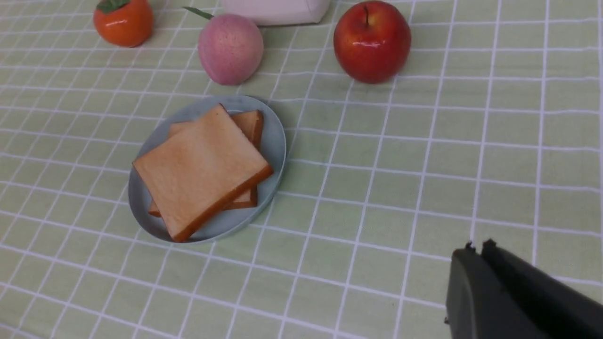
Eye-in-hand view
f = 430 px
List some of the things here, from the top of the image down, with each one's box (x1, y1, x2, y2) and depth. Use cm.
1. red apple: [334, 0, 411, 84], 41.9 cm
2. orange persimmon: [93, 0, 154, 47], 59.1 cm
3. pink peach: [198, 14, 264, 85], 48.5 cm
4. gray plate: [128, 96, 286, 243], 46.8 cm
5. bread slice: [133, 105, 273, 242], 44.6 cm
6. bread slice: [148, 110, 263, 218], 47.8 cm

